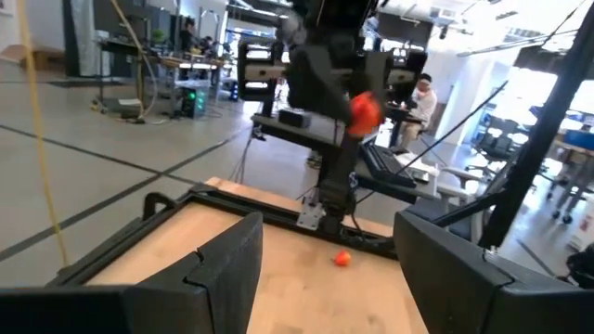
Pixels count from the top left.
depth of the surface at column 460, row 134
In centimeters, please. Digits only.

510.1

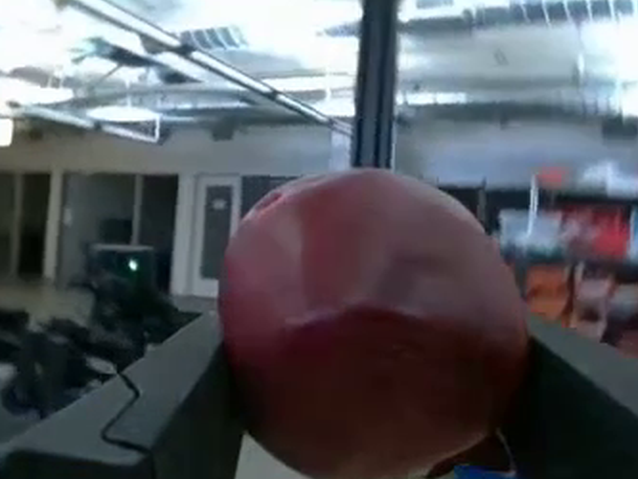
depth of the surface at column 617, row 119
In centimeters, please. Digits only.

418.3

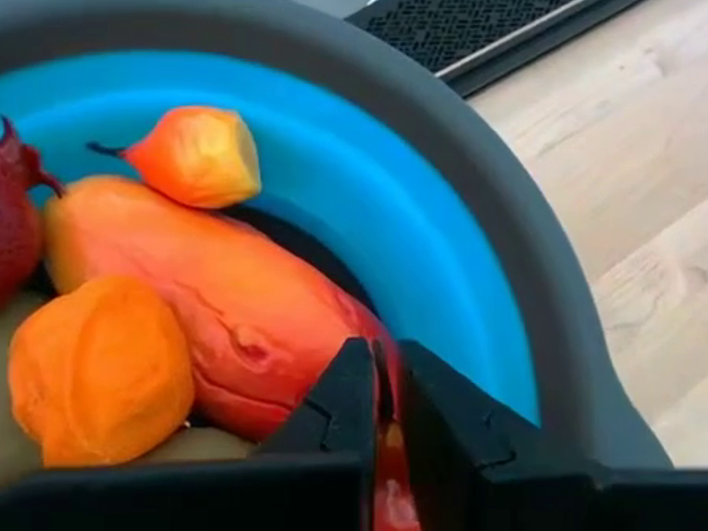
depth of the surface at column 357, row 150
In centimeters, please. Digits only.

14.3

